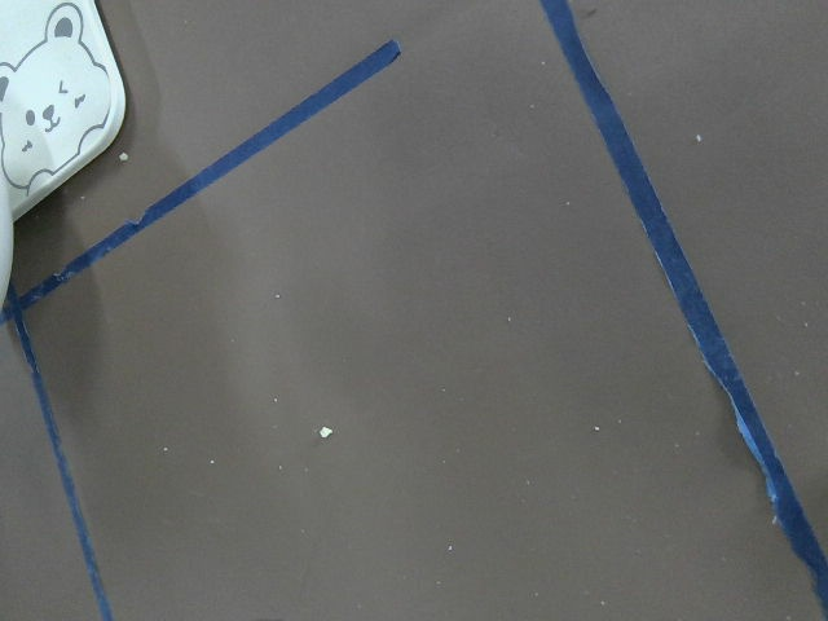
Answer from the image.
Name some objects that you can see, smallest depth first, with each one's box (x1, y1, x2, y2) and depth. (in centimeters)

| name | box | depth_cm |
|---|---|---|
| blue tape strip | [541, 0, 828, 616] | 24.0 |
| blue tape strip | [21, 40, 401, 309] | 29.6 |
| white bear tray | [0, 0, 125, 220] | 38.7 |

